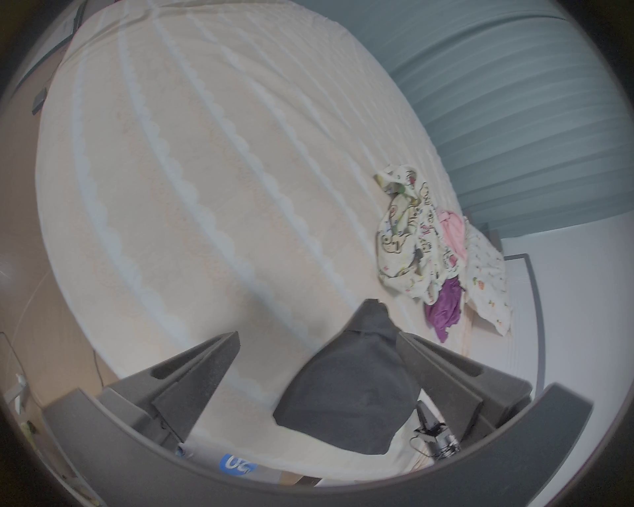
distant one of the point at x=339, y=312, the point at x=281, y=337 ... The point at x=339, y=312.
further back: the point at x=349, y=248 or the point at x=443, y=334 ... The point at x=443, y=334.
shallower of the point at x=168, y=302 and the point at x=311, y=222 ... The point at x=168, y=302.
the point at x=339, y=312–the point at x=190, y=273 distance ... 0.17 meters.
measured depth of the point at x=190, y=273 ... 0.12 meters.
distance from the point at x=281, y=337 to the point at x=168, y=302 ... 0.11 meters.
